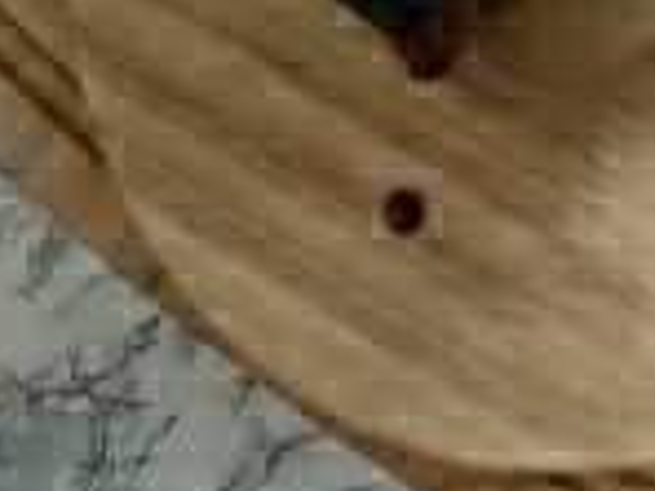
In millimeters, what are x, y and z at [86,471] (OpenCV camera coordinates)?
(-51, 48, 288)

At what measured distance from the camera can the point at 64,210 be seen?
278 mm

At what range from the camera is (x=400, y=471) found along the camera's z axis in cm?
26.1

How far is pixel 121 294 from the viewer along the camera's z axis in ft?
0.957

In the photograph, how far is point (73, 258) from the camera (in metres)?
0.294

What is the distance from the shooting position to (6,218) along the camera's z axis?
29.8cm

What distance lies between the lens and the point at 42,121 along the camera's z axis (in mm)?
281

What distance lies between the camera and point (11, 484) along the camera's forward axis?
0.952 ft

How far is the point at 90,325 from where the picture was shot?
29.2 cm

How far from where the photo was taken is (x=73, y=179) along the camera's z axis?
0.913 ft
